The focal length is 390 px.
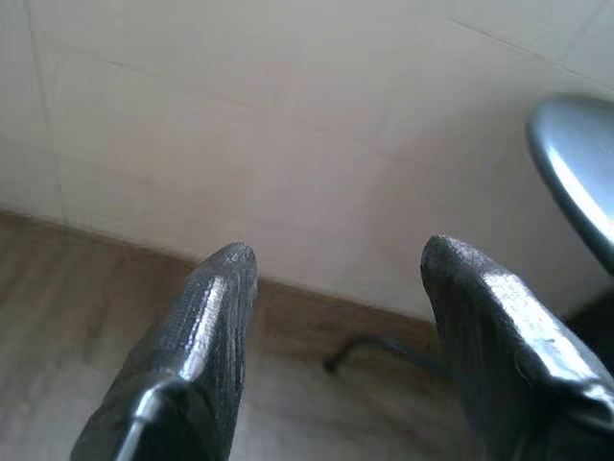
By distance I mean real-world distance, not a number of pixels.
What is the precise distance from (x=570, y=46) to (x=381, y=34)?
263mm

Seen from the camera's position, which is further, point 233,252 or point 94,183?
point 94,183

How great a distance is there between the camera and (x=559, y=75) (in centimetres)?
56.7

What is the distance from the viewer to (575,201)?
0.331 metres

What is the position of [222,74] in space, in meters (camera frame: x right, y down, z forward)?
(-0.131, -0.233, 0.597)

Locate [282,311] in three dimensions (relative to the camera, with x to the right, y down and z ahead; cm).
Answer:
(-5.9, 20.3, 92.7)

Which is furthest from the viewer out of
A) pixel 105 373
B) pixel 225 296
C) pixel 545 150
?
pixel 105 373

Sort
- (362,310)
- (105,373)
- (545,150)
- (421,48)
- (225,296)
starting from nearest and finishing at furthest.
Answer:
(225,296)
(545,150)
(421,48)
(105,373)
(362,310)

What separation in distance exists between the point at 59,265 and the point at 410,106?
790mm

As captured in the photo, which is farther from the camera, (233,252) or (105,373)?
(105,373)

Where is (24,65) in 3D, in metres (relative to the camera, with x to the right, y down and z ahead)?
(-0.449, -0.255, 0.617)

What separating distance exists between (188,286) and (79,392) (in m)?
0.767

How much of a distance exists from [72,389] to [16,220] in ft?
1.433

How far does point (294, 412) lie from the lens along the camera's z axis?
812 millimetres

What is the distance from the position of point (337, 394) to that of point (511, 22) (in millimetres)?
756

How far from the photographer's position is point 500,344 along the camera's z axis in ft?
0.208

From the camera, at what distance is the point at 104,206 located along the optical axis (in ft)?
2.783

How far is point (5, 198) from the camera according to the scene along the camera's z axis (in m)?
0.861

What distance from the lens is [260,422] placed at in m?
0.776

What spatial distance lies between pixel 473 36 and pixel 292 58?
0.255 meters

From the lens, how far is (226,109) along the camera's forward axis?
640 mm

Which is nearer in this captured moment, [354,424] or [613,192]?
[613,192]

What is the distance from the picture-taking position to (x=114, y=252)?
897 millimetres
